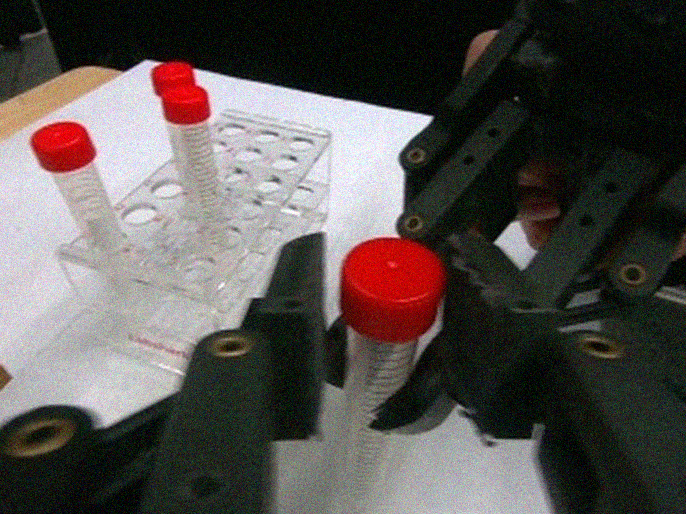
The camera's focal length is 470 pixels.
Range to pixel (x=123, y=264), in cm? around 20.7 centimetres
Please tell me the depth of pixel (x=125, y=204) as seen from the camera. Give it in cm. around 23.8 centimetres
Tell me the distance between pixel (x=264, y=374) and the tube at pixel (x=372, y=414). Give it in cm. around 6.2 centimetres
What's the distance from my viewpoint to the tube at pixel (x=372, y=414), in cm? around 11.7 centimetres
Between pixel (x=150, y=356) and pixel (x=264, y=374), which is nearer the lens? pixel (x=264, y=374)
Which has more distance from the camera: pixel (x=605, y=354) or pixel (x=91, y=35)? pixel (x=91, y=35)
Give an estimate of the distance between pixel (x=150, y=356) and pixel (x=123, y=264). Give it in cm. around 6.8 centimetres
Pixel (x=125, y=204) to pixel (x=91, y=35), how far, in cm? around 134.1 centimetres
